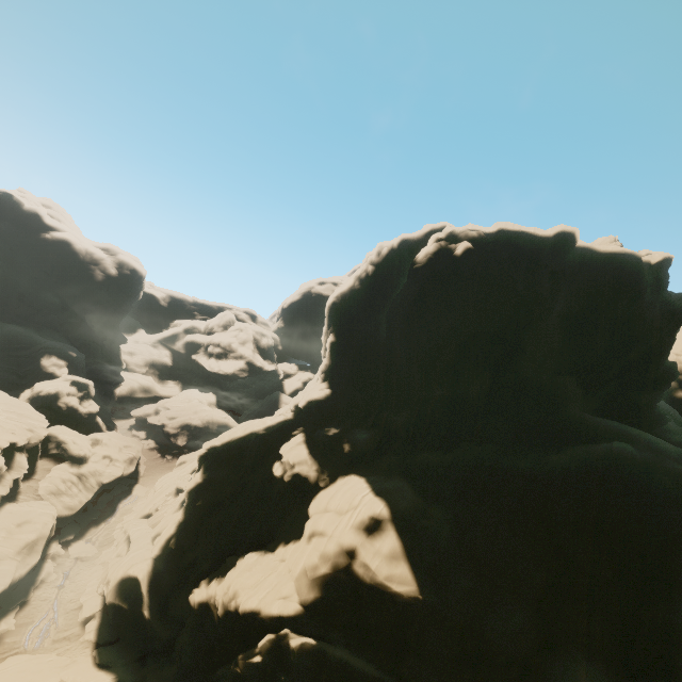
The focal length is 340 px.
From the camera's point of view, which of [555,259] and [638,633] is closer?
[638,633]

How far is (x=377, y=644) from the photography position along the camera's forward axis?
21422 mm

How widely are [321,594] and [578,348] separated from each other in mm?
30340

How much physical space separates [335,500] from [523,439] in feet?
57.2

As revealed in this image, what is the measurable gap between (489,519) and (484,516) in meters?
0.40

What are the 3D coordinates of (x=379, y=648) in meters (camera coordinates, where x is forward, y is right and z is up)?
(21.47, 2.45, -19.36)

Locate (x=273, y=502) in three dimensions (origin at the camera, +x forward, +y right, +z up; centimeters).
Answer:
(3066, -608, -1451)

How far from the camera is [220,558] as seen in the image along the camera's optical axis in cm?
2852

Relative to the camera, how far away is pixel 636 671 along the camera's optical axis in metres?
19.0

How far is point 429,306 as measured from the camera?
1188 inches

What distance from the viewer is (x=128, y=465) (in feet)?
162

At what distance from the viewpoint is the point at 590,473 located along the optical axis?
25234 mm

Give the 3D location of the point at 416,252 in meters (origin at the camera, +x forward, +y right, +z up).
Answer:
(33.12, 7.30, 8.64)

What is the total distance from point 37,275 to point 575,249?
284 ft

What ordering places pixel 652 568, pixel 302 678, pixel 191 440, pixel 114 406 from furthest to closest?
pixel 114 406 > pixel 191 440 > pixel 652 568 > pixel 302 678

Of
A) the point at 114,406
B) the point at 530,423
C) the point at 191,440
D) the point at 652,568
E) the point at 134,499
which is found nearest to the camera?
the point at 652,568

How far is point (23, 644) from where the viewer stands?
2697 centimetres

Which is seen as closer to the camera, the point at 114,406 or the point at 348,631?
the point at 348,631

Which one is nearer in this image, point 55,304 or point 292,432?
point 292,432

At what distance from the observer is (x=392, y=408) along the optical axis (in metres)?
35.6

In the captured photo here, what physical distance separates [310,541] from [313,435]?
31.2 feet

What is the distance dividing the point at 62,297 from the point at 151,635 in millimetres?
63452

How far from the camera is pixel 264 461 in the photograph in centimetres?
3209
